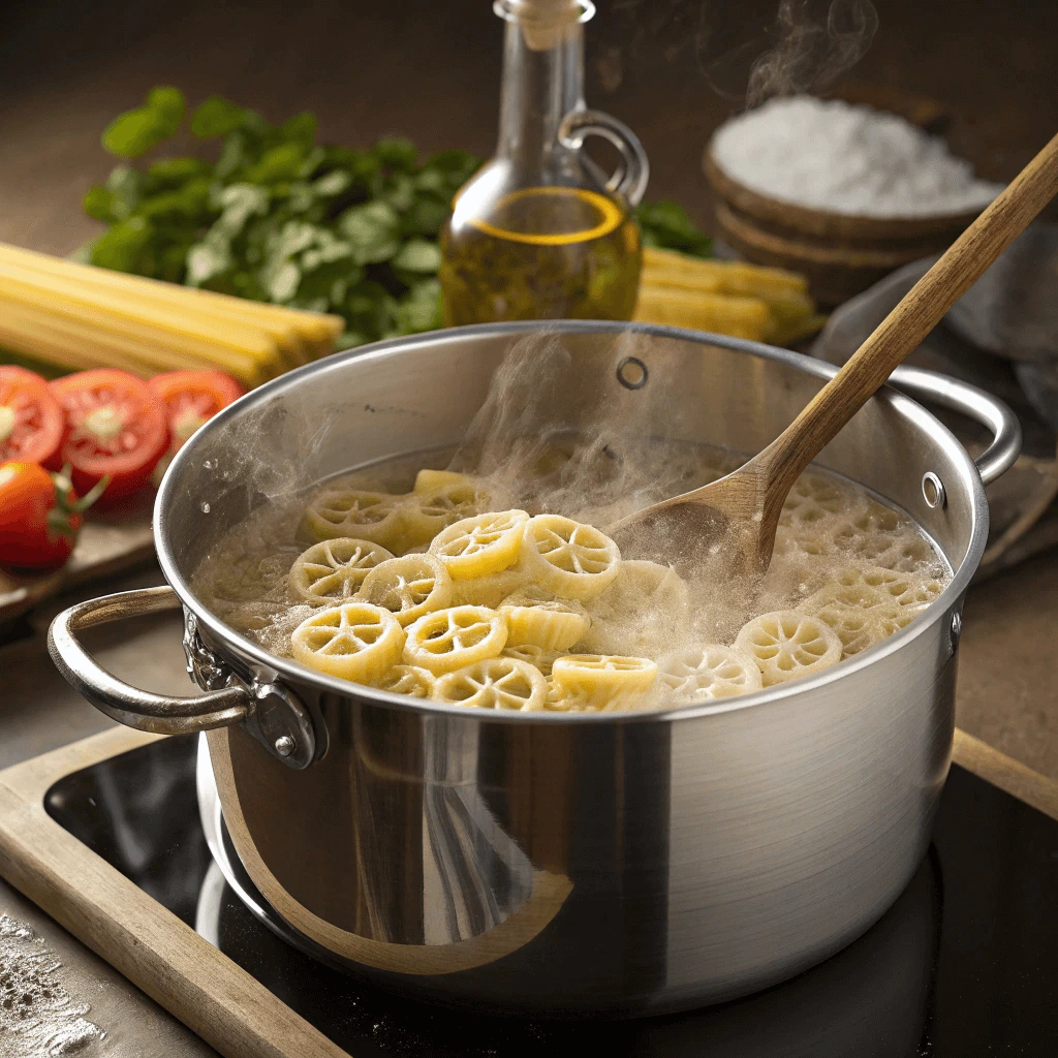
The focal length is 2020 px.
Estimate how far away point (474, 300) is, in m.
0.778
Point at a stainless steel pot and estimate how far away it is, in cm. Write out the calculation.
Pixel: (568, 796)
Opposite edges: (57, 662), (945, 737)
Apparent span = sqrt((945 - 57)^2 + (737 - 662)^2) = 891 px
Real span: about 23.8 cm
Depth = focal length * real span / apparent span = 2020 * 23.8 / 891 = 54.0 cm
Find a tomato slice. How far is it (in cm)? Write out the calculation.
Pixel: (112, 430)
Opposite edges: (92, 370), (131, 492)
Apparent span = sqrt((131 - 92)^2 + (492 - 370)^2) = 128 px
Real span: about 4.9 cm
Depth = focal length * real span / apparent span = 2020 * 4.9 / 128 = 77.3 cm
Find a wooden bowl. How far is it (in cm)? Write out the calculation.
Pixel: (826, 237)
Opposite edges: (717, 220), (943, 250)
Apparent span = sqrt((943 - 717)^2 + (250 - 220)^2) = 228 px
Real span: about 10.1 cm
Depth = focal length * real span / apparent span = 2020 * 10.1 / 228 = 89.5 cm
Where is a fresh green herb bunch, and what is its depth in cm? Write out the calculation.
Pixel: (294, 214)
Opposite edges: (91, 188), (705, 256)
Apparent span = sqrt((705 - 91)^2 + (256 - 188)^2) = 618 px
Real span: about 27.8 cm
Depth = focal length * real span / apparent span = 2020 * 27.8 / 618 = 90.9 cm
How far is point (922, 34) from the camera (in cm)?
120.7
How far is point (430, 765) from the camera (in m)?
0.517
